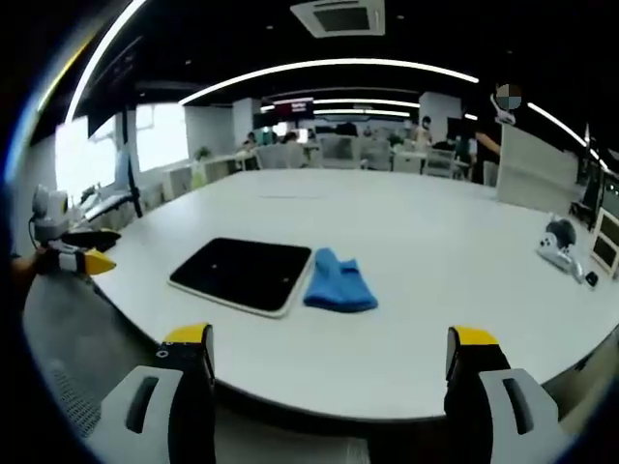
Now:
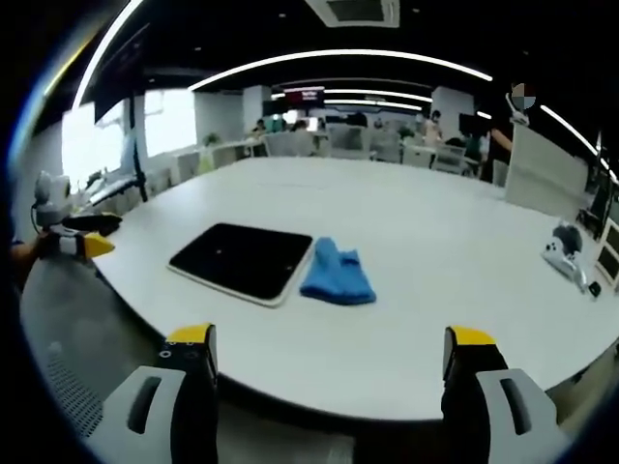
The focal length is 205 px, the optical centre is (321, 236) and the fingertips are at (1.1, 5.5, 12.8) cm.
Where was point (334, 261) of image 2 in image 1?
[335, 271]
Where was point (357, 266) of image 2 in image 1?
[357, 274]
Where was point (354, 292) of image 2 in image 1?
[356, 299]
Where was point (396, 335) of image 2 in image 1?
[398, 339]
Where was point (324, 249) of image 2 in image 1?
[324, 260]
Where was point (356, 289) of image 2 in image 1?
[358, 297]
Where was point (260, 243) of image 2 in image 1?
[260, 256]
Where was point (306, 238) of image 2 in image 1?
[304, 250]
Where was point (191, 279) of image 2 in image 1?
[194, 294]
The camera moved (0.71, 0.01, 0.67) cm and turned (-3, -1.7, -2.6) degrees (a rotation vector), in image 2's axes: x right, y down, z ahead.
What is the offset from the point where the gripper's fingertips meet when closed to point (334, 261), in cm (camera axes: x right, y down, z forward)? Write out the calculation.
Same point in image 1: (335, 271)
Lens distortion: small
With the camera's turn undone = (335, 271) rotated by (3, 1.7, 2.6) degrees = (340, 261)
Parallax in x = 340 - 334 = 6 px, too small to triangulate
Estimated depth: about 26.8 cm
Right of the camera = (x - centre x) * depth / focal length = (334 - 321) * 26.8 / 205 = 1.7 cm
Down from the camera = (y - centre y) * depth / focal length = (261 - 236) * 26.8 / 205 = 3.3 cm
From the fingertips = (right, down, depth) - fingertips = (1.7, 3.3, 26.8) - (1.1, 5.5, 12.8) = (0.6, -2.2, 14.0) cm
Between the fingers? no
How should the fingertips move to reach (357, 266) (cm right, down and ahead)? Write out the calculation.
Same point in image 1: (357, 274)
Lens distortion: small
With the camera's turn undone = (357, 274) rotated by (3, 1.7, 2.6) degrees = (361, 265)
Parallax in x = 361 - 357 = 4 px, too small to triangulate
Estimated depth: about 27.9 cm
Right of the camera = (x - centre x) * depth / focal length = (357 - 321) * 27.9 / 205 = 4.9 cm
Down from the camera = (y - centre y) * depth / focal length = (266 - 236) * 27.9 / 205 = 4.1 cm
From the fingertips = (right, down, depth) - fingertips = (4.9, 4.1, 27.9) - (1.1, 5.5, 12.8) = (3.8, -1.4, 15.1) cm
Between the fingers? no
